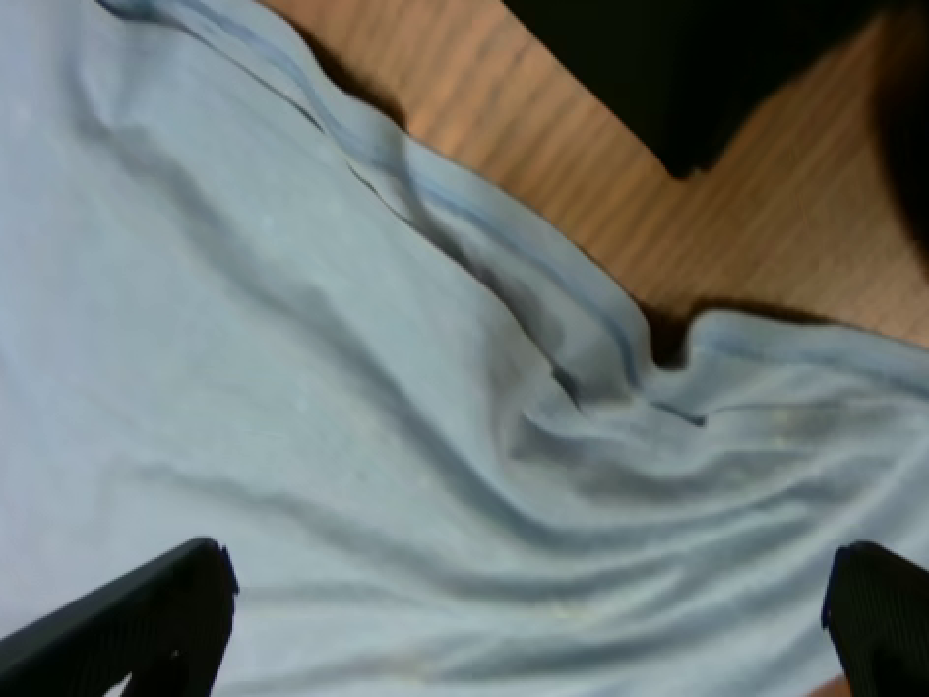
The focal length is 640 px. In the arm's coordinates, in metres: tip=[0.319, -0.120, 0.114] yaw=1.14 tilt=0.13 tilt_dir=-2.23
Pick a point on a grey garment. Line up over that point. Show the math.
Grey garment: pixel (266, 343)
Spot straight below the gripper: (577, 305)
Offset right in the image ≈ -0.109 m
Offset up in the image ≈ -0.021 m
Image right, in the arm's axes = (cos(yaw), sin(yaw)) = (cos(1.14), sin(1.14)) = (0.418, 0.909)
Image up, in the arm's axes = (-sin(yaw), cos(yaw)) = (-0.909, 0.418)
Move = offset right × image right + offset up × image up = -0.109 × (0.418, 0.909) + (-0.021) × (-0.909, 0.418) = (-0.026, -0.108) m
New position = tip + move = (0.319, -0.120) + (-0.026, -0.108) = (0.293, -0.228) m
Length of the move = √((-0.026)² + (-0.108)²) = 0.111 m
Lined up to begin with (within 0.02 m)? 0.111 ≥ 0.02, so no
